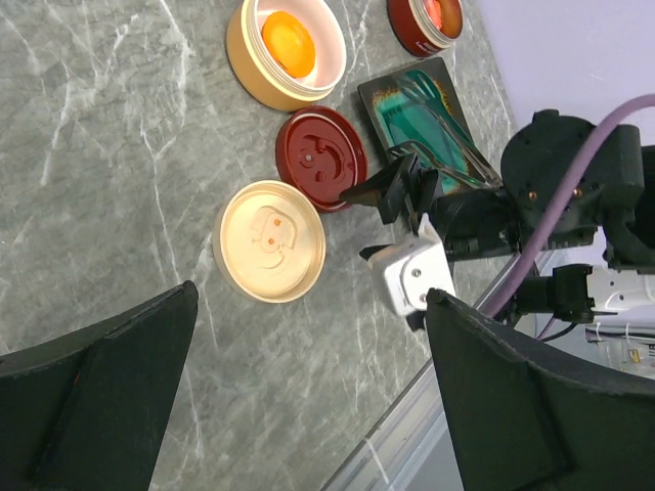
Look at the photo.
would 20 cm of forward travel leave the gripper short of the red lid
Yes

